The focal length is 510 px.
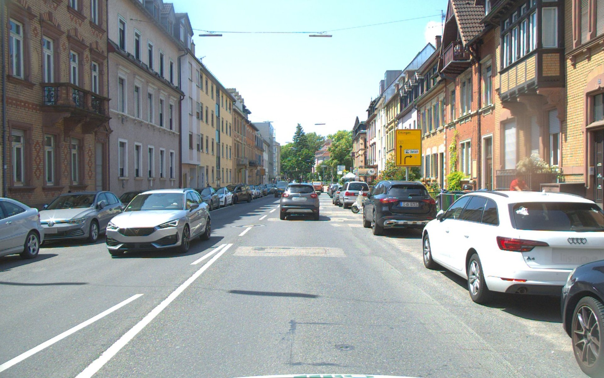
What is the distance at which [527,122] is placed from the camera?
65.3ft

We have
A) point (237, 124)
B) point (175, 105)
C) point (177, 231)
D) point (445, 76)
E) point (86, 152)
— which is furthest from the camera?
point (237, 124)

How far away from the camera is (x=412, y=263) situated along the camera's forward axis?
10.3 metres

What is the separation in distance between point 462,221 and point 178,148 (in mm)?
33748

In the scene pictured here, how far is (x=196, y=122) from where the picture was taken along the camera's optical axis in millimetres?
43161

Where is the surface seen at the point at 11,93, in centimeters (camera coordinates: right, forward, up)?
(-1021, 1758, 306)

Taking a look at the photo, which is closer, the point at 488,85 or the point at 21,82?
the point at 21,82

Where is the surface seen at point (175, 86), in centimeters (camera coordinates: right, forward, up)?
(-996, 3851, 719)

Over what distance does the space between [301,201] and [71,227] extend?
32.1ft

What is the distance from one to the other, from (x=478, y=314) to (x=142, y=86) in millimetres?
28643

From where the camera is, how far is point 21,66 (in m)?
18.6

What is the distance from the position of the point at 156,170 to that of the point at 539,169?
24.3 meters

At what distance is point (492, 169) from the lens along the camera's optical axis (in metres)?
24.6

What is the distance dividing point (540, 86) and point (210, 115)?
3929 centimetres

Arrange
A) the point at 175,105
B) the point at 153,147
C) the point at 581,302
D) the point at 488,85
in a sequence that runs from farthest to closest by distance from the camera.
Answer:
the point at 175,105 > the point at 153,147 > the point at 488,85 > the point at 581,302

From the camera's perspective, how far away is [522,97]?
18.4m

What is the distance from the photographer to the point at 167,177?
119ft

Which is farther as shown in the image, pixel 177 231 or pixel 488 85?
pixel 488 85

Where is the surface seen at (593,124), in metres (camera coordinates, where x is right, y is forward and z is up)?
(8.45, 14.97, 1.71)

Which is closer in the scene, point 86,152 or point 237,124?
point 86,152

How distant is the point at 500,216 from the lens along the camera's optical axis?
6.35 metres

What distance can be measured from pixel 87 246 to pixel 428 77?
30.3 m

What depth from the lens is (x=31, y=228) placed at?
11.6m
